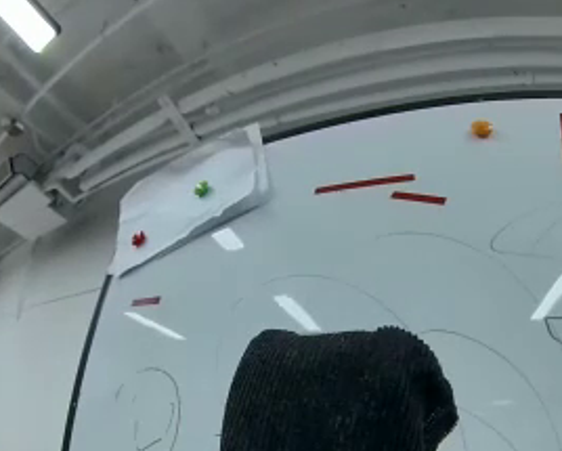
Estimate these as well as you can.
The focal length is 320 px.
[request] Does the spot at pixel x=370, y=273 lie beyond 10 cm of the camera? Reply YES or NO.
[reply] YES
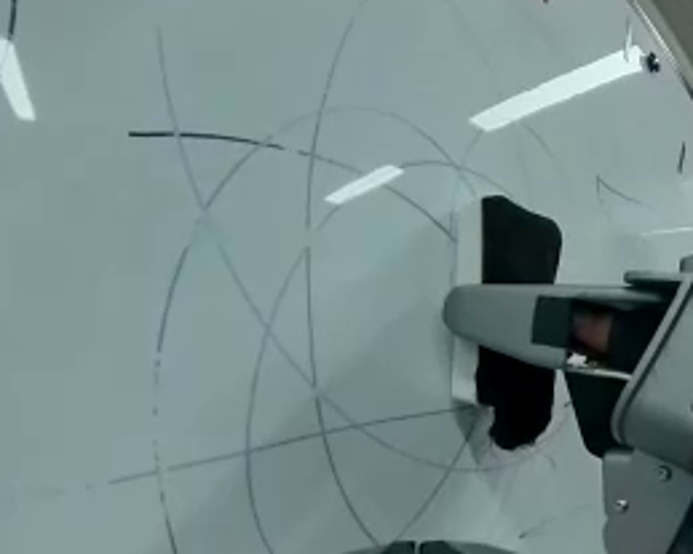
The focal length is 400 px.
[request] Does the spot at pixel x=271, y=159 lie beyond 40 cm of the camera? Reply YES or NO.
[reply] NO
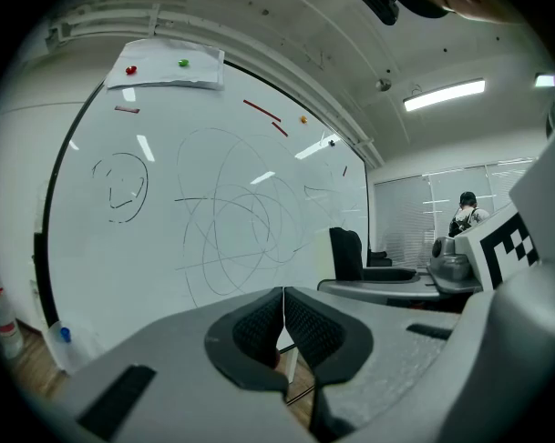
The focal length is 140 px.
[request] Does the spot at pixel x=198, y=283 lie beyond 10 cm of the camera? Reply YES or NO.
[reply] YES
